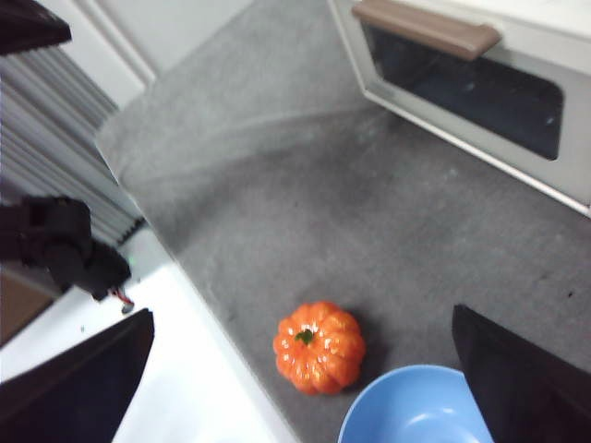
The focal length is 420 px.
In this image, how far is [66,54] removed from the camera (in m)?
1.31

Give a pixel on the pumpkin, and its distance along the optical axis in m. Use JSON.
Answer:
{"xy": [319, 346], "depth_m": 0.358}

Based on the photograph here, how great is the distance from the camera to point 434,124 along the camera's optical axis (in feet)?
1.53

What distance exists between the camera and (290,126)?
0.60 metres

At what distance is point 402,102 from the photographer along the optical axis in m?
0.49

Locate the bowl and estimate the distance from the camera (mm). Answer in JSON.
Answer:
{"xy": [416, 406], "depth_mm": 338}

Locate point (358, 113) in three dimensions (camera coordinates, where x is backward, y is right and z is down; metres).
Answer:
(-0.562, 0.075, -0.144)

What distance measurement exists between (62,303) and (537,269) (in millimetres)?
587

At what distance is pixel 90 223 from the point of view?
0.50m

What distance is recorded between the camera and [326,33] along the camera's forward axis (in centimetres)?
68.9

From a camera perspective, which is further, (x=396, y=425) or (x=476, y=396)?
(x=396, y=425)

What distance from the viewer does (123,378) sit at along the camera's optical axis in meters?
0.10

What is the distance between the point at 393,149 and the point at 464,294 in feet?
0.66

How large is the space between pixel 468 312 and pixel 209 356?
0.39 m

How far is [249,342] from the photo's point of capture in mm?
443

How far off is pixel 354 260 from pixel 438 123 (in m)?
0.18

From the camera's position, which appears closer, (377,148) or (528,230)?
(528,230)

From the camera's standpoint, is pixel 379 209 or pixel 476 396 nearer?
pixel 476 396

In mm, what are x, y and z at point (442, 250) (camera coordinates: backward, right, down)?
(-416, 140, 30)
